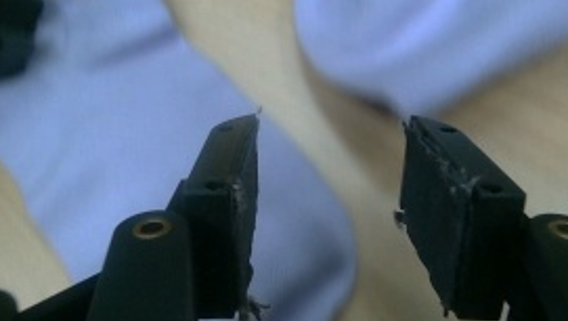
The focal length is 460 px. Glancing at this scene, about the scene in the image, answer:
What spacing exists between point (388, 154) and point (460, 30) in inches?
1.85

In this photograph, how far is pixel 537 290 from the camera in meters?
0.06

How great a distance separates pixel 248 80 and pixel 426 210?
3.96 inches

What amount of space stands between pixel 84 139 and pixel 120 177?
22 millimetres

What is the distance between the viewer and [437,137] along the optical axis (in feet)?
0.29

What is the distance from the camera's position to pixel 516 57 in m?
0.14

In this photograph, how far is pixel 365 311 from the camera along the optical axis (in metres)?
0.14

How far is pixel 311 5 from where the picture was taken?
176 mm

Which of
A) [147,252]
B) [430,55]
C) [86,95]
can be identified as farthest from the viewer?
[86,95]

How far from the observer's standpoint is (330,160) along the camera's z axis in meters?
0.16

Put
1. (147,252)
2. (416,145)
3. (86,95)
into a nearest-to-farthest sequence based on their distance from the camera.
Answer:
(147,252), (416,145), (86,95)

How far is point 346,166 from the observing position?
6.14 inches

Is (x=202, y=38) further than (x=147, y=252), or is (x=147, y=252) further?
(x=202, y=38)

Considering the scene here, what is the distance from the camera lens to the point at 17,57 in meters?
0.17

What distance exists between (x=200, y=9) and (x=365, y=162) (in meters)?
0.10

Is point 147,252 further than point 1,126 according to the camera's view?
No

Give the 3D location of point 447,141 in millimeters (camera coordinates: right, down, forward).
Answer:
(32, -4, 88)

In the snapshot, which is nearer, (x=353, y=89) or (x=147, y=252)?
(x=147, y=252)

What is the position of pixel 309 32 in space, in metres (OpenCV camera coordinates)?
(0.010, -0.049, 0.171)

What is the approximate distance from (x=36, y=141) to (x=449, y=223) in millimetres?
149

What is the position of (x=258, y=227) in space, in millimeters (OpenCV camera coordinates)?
(-8, 21, 146)

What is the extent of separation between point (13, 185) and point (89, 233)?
1.59 inches

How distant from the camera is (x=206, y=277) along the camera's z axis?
7.8cm
